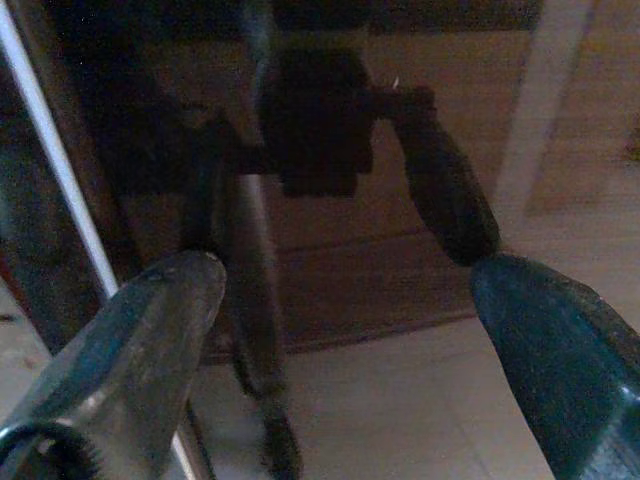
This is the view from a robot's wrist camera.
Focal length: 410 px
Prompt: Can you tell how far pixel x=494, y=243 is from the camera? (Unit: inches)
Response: around 4.6 in

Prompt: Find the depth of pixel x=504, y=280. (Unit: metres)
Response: around 0.086 m

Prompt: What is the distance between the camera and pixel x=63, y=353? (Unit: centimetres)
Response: around 6.0 cm

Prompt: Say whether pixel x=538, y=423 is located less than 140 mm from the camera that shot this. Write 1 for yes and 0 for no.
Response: 1

